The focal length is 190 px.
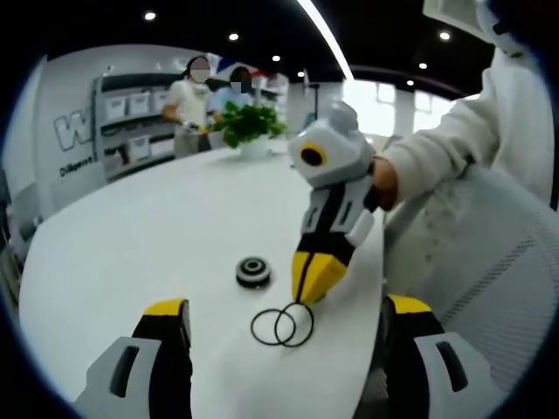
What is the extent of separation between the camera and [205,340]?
0.139 meters

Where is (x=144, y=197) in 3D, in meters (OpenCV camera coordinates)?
(-0.442, -0.055, 0.469)

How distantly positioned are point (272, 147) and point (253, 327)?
1255 millimetres

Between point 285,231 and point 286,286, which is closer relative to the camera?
point 286,286

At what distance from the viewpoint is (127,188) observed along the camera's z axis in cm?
57.6

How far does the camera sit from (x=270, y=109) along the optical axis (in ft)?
2.648

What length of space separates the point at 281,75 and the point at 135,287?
5.126 metres

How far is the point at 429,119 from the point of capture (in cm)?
335.9

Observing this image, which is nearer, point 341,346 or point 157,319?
point 157,319

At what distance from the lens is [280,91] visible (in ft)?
12.838

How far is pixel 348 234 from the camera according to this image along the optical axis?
5.82 inches

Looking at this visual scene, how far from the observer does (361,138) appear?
16.5cm

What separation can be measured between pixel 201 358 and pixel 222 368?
0.075 feet

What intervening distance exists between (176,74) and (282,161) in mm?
2103

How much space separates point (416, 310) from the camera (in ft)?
0.224

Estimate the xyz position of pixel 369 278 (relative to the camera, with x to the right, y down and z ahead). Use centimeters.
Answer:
(11.2, 8.4, 21.7)

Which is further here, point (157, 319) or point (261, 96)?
point (261, 96)
